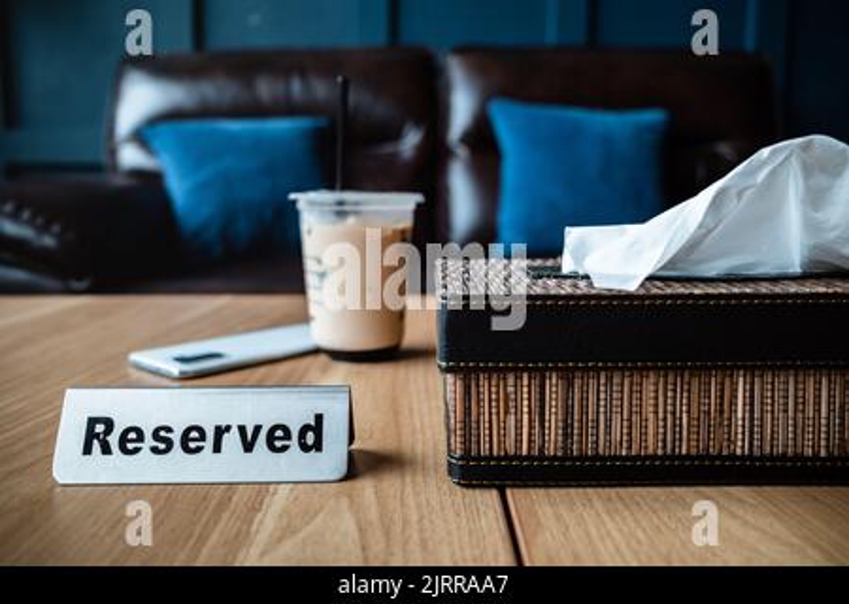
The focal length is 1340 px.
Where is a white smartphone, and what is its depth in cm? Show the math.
Pixel: (225, 352)
Edge pixels: (133, 365), (312, 338)
Span in pixels = √((312 - 133)² + (365 - 338)²) = 181 px
Physical span ≈ 13.2 cm
Distance = focal length × physical span / span in pixels = 1340 × 13.2 / 181 = 97.7 cm
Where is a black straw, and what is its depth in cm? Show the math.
Pixel: (340, 131)
Edge pixels: (338, 189), (342, 76)
Span in pixels = √((342 - 338)² + (189 - 76)²) = 113 px
Physical span ≈ 8.4 cm
Distance = focal length × physical span / span in pixels = 1340 × 8.4 / 113 = 99.6 cm
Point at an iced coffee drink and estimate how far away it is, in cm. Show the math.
Pixel: (355, 268)
Edge pixels: (353, 191), (357, 359)
Span in pixels = √((357 - 353)² + (359 - 191)²) = 168 px
Physical span ≈ 12.2 cm
Distance = focal length × physical span / span in pixels = 1340 × 12.2 / 168 = 97.3 cm
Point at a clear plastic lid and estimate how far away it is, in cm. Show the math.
Pixel: (357, 201)
Edge pixels: (289, 197), (423, 201)
Span in pixels = √((423 - 289)² + (201 - 197)²) = 134 px
Physical span ≈ 9.7 cm
Distance = focal length × physical span / span in pixels = 1340 × 9.7 / 134 = 97.0 cm
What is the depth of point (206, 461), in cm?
75.7
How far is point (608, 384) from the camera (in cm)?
74.7
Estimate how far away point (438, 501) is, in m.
0.732
